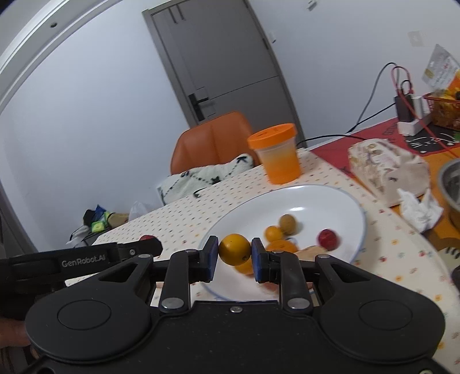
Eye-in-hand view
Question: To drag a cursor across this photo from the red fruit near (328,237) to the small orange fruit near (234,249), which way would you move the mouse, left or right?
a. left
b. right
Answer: a

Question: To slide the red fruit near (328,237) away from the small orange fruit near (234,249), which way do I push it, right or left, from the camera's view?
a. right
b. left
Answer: a

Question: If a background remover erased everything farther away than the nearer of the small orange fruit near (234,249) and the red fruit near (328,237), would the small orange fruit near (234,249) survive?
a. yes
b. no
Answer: a

